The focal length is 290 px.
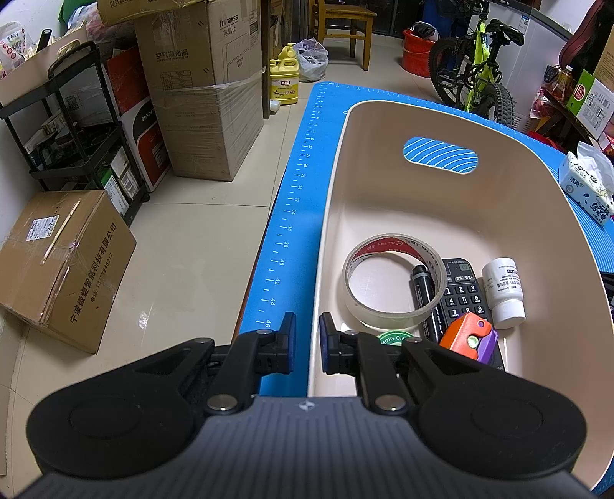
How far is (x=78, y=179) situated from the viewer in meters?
0.614

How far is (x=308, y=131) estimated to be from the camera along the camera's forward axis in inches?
15.01

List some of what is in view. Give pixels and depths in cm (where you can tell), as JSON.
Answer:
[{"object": "white bottle", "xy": [505, 292], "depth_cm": 20.9}, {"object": "orange-purple toy", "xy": [470, 338], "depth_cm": 17.8}, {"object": "black rack", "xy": [73, 127]}, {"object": "remote", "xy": [464, 296], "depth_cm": 22.3}, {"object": "black marker", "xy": [424, 296], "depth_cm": 22.6}, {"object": "tape roll", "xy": [395, 282], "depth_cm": 25.1}]

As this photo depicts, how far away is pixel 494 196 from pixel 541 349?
16.4 cm

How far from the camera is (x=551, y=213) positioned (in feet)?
0.617

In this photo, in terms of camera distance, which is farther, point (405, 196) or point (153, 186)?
point (153, 186)

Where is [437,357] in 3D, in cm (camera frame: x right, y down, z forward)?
(4.0, 3.4, 7.9)

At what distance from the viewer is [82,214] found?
0.559 metres

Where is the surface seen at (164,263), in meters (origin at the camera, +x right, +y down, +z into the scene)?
(-0.424, 0.036, 0.767)

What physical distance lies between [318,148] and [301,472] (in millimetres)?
365

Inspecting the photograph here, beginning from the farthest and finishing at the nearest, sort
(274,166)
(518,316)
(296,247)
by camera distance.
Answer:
(274,166), (296,247), (518,316)

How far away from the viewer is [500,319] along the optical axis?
0.666ft

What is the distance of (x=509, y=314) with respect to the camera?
0.198 metres

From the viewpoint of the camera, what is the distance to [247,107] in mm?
900

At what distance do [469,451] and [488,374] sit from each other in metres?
0.030

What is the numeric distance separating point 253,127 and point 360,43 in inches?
68.47

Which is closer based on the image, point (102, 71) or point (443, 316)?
point (443, 316)

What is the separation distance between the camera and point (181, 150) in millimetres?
865
